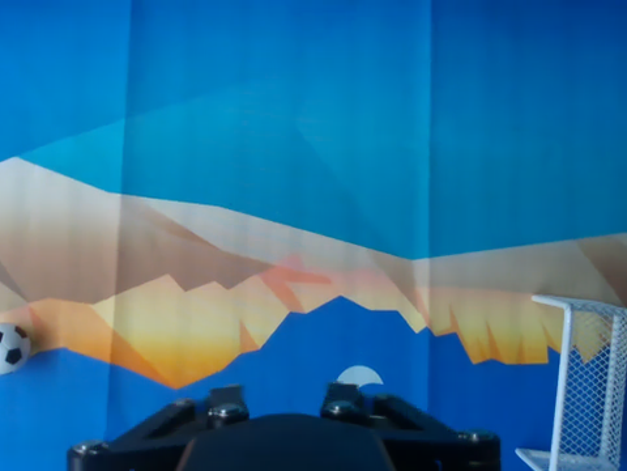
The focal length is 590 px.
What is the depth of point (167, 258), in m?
0.433
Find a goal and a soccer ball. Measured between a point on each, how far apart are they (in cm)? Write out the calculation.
Goal: at (597, 321), depth ≈ 43.0 cm
Soccer ball: at (1, 342), depth ≈ 39.8 cm
Gap across the image ≈ 41.6 cm
Depth gap = 43.0 - 39.8 = 3.2 cm
Total distance = √(gap across the image² + depth gap²) = √(41.6² + 3.2²) = 41.7 cm
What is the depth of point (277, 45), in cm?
44.1
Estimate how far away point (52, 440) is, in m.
0.425
